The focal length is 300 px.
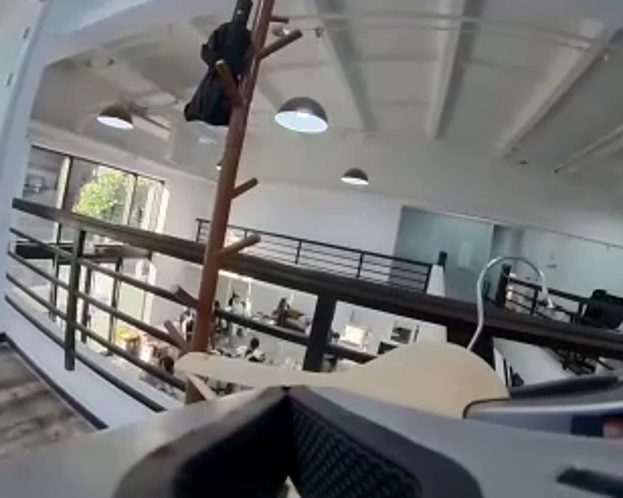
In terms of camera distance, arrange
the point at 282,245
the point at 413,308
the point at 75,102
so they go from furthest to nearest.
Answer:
the point at 282,245, the point at 75,102, the point at 413,308

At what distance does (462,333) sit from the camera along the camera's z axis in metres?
0.981

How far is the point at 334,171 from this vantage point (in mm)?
6096

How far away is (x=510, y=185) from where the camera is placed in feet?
17.782

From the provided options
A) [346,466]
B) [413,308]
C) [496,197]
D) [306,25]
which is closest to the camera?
[346,466]

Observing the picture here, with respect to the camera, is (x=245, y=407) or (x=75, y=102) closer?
(x=245, y=407)

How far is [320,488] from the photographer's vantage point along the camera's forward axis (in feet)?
0.275

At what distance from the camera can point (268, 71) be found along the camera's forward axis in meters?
4.217

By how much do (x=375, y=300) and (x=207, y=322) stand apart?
1.872 ft

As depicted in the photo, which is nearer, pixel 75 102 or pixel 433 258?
pixel 75 102

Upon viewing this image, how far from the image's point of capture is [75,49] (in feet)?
5.195

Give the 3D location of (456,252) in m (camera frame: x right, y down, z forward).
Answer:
(2.912, 0.072, 5.927)

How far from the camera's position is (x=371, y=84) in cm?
435.2

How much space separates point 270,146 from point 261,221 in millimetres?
1668

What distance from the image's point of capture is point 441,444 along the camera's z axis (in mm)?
70

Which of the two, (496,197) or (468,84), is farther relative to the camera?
(496,197)

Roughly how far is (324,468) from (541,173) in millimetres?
7042

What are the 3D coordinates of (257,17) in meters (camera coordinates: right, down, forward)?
(-0.100, -0.471, 0.520)

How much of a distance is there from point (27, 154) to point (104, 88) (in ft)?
5.638

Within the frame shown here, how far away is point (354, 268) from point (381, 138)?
2.703m

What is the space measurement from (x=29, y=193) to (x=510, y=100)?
25.450ft

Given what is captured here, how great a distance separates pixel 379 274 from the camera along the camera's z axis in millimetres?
6170

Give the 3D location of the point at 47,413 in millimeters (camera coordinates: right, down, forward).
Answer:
(-1302, 855, 1107)
